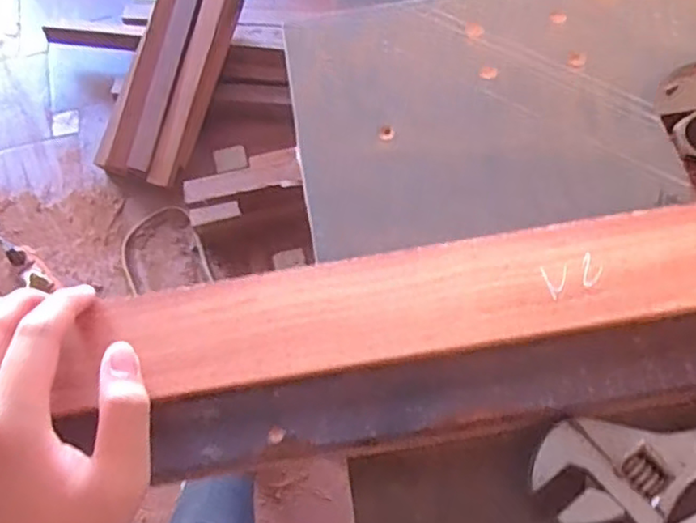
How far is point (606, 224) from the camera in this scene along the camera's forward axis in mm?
314

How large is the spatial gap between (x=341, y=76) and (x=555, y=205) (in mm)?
154

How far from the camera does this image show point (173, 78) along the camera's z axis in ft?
4.708

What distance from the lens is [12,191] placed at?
1.478m

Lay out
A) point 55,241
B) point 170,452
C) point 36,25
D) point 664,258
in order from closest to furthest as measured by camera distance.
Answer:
1. point 170,452
2. point 664,258
3. point 55,241
4. point 36,25

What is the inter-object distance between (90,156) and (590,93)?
4.547 ft

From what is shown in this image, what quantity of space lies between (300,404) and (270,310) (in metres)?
0.046

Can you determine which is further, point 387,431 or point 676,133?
point 676,133

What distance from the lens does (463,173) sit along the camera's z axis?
37.4 cm

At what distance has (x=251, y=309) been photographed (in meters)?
0.303

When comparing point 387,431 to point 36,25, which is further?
point 36,25

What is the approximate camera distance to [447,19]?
43.1cm

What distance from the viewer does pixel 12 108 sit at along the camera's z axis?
1623mm

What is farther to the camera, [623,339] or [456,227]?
[456,227]

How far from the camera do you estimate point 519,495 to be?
0.282 meters

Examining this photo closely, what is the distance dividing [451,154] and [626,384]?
163 millimetres

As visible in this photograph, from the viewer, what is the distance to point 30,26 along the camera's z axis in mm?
1840

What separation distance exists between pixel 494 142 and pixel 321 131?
102 mm

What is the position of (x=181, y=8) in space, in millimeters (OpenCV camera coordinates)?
(-373, -566, 1460)

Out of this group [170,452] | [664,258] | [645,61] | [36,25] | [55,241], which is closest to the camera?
[170,452]

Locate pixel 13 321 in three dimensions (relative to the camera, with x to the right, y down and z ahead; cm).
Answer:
(-14.4, 2.6, 27.5)

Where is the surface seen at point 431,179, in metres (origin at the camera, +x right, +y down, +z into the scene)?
(0.048, -0.047, 0.373)

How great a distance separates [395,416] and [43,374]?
14.7 cm
